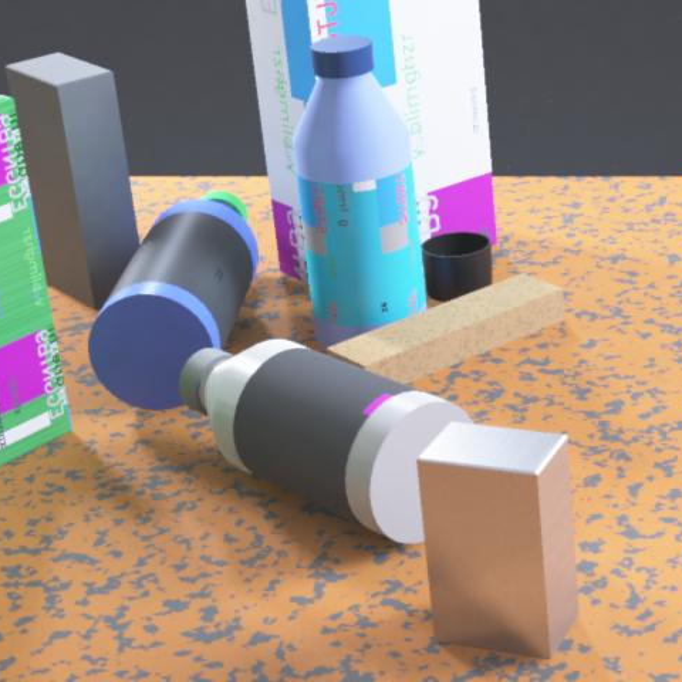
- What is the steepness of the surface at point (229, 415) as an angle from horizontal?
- 71°.
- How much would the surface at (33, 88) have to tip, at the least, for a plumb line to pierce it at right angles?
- 90°.
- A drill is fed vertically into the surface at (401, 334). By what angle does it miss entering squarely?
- 0°.
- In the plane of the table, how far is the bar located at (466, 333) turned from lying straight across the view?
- 36°.
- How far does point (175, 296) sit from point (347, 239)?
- 9.2cm.
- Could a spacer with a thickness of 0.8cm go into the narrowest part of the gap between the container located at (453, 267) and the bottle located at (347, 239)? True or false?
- True.
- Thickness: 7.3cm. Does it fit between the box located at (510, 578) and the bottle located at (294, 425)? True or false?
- False.
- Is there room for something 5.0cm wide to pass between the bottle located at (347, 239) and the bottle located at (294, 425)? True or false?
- True.
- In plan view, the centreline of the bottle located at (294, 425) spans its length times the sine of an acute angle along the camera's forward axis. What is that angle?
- 50°.
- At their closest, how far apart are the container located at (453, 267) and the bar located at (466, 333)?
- 2.3cm.
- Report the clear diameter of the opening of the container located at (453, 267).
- 3.5cm.
